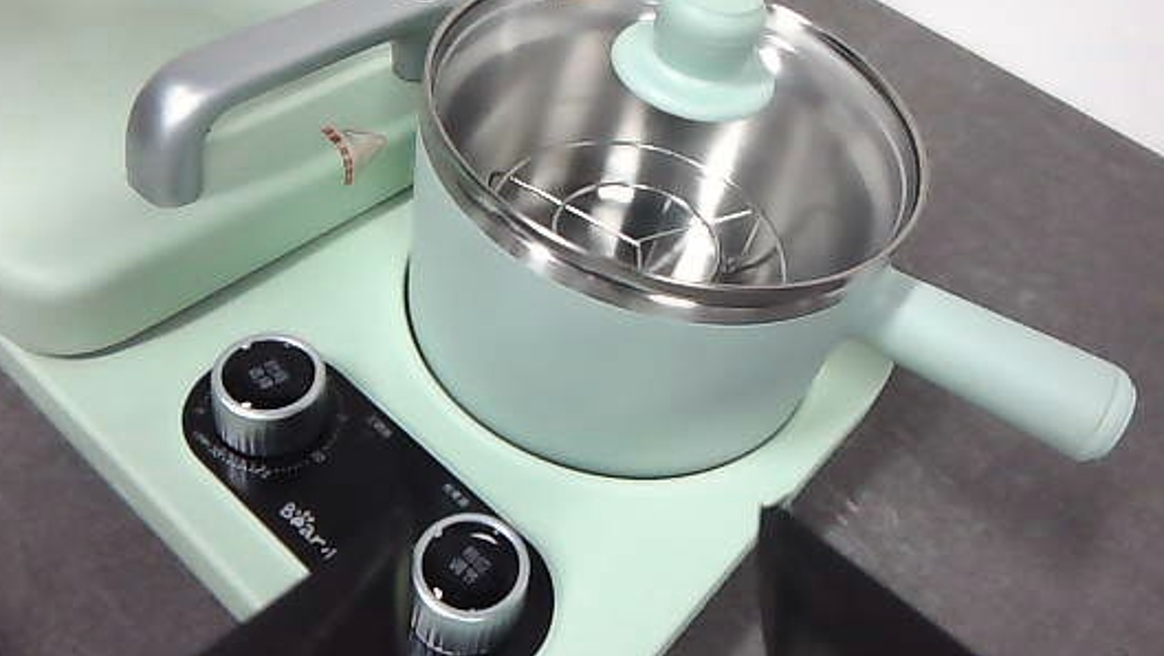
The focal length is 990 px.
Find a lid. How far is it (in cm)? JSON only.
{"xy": [661, 137], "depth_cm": 37.1}
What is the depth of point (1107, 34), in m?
0.611
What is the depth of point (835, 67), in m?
0.325
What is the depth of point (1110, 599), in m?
0.391
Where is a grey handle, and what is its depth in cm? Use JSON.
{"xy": [229, 71], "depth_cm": 30.6}
